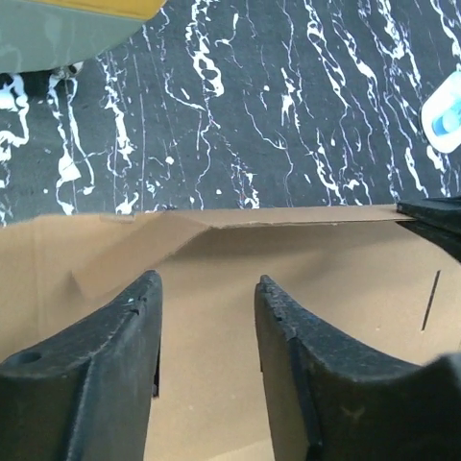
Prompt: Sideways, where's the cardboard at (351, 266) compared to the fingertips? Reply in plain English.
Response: It comes to 0.104 m right.

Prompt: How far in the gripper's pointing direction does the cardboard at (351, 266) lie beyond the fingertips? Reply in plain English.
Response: Around 0.094 m to go.

